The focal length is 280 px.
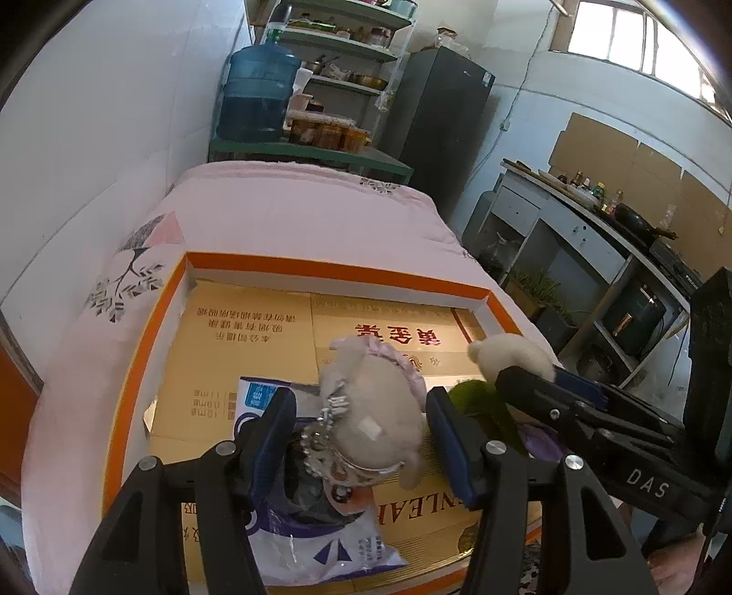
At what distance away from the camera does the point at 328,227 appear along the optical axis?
360 mm

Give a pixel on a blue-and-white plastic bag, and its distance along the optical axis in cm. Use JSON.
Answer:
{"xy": [311, 531], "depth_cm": 8.3}

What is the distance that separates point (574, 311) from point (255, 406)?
1.460 metres

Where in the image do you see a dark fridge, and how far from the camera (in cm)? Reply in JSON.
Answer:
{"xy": [435, 128], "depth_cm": 172.6}

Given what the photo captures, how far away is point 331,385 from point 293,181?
1.539 feet

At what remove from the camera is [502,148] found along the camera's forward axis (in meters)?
1.749

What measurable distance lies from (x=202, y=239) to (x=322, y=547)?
30.3 centimetres

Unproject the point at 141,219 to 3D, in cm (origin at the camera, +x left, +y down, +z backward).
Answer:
(32.8, -14.8, -29.9)

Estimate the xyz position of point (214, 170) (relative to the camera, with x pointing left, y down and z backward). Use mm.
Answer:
(285, -288, -429)

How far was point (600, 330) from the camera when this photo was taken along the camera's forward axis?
0.903 metres

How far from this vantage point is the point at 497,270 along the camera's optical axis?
57.65 inches

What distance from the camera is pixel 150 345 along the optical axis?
0.132m

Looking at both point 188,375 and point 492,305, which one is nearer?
point 188,375

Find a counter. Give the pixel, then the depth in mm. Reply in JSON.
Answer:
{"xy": [595, 229], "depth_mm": 837}

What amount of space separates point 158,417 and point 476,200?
98.63 inches

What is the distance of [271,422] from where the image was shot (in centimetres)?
8.7

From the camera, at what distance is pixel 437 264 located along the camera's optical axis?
0.373 metres

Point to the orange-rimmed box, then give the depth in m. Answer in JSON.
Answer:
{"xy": [320, 270], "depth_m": 0.227}

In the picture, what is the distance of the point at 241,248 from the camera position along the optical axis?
27.2 centimetres

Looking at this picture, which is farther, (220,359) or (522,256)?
(522,256)

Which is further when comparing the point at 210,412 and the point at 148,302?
the point at 148,302

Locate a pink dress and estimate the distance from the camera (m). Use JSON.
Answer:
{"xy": [373, 408], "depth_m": 0.089}
